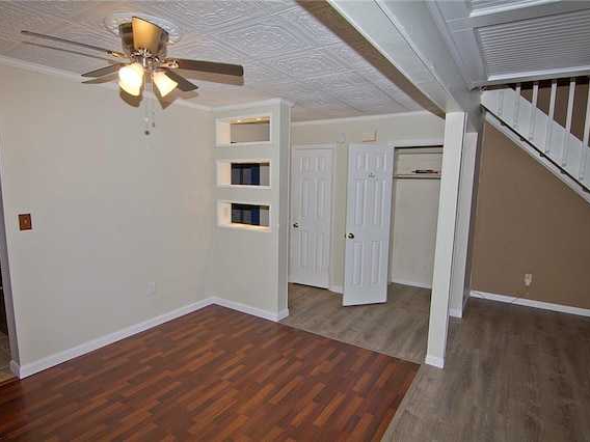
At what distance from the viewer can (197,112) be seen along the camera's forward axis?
3.96 m

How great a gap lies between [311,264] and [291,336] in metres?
1.80

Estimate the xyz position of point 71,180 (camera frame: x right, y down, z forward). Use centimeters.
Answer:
(-197, -36, 290)

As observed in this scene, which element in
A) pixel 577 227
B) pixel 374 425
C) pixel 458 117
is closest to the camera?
pixel 374 425

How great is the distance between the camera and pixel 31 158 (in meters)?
2.65

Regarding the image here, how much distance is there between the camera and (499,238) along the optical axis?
453 centimetres

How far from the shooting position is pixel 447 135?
110 inches

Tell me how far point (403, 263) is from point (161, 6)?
4673 mm

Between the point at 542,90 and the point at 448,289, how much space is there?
10.3 ft

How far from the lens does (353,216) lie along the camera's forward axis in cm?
431

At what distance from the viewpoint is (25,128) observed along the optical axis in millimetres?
2601

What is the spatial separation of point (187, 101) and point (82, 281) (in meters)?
2.17

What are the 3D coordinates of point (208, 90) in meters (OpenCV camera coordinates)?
(-0.86, -1.29, 3.25)

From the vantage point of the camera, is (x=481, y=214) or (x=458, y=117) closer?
(x=458, y=117)

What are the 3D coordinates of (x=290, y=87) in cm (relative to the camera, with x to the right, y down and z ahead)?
(-4, -125, 308)

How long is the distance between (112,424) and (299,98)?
3.23m

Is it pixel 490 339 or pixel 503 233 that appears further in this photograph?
pixel 503 233

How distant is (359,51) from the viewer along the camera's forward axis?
217 cm

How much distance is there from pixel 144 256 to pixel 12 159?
4.70 feet

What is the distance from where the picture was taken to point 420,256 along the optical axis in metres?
5.10

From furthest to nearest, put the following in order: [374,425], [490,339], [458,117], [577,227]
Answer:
[577,227], [490,339], [458,117], [374,425]

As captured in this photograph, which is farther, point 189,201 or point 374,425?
point 189,201

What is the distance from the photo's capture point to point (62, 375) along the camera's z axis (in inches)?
109
